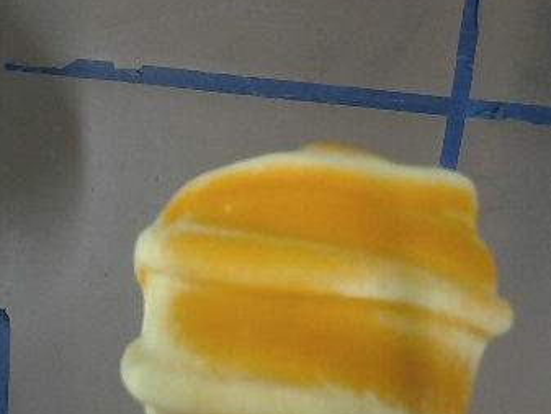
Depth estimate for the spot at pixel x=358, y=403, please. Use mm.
Roughly 124 mm.

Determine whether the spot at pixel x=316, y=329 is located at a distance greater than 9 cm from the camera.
Yes.

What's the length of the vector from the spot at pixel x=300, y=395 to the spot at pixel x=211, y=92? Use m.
Roughly 0.316 m.

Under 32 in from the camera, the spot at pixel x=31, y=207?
Yes.

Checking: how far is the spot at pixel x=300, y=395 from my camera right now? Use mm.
Roughly 123 mm.

